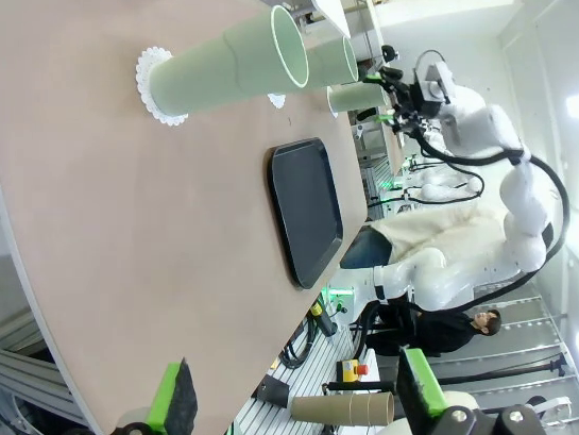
Question: The point at (x=372, y=377) or the point at (x=147, y=299), which one's closer?
Answer: The point at (x=147, y=299)

Question: Would you say the point at (x=125, y=16) or the point at (x=231, y=126) is farther from the camera?
Answer: The point at (x=231, y=126)

Question: Looking at this photo, what's the depth of the point at (x=193, y=1)? A rough figure will do. Spell it out.
Answer: Forty-nine centimetres

Question: I'm wondering how far the point at (x=573, y=181) is from the point at (x=372, y=377). A rough figure will do. Spell it out.
Answer: Three hundred fifty-five centimetres

Question: Tell me which of the point at (x=573, y=181) and the point at (x=299, y=84) sits nearer to the lens.
Answer: The point at (x=299, y=84)

Question: Estimate how far the point at (x=125, y=16) lies from the point at (x=147, y=299) in the physical scene. A rough figure will do. Spell it out.
Answer: Thirty centimetres

Question: Can you estimate how far the point at (x=193, y=1) is from the point at (x=299, y=84)? A rough figure will do. Spell it out.
Answer: Twenty-seven centimetres

